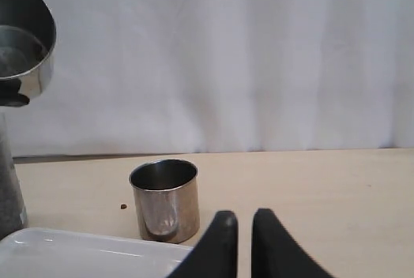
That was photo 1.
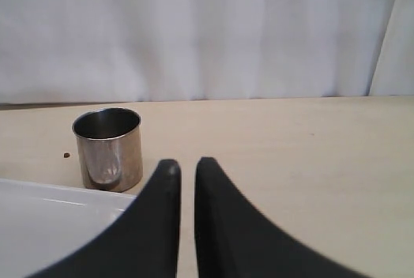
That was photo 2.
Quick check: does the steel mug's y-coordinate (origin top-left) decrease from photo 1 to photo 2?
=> yes
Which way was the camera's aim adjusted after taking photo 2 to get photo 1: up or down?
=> up
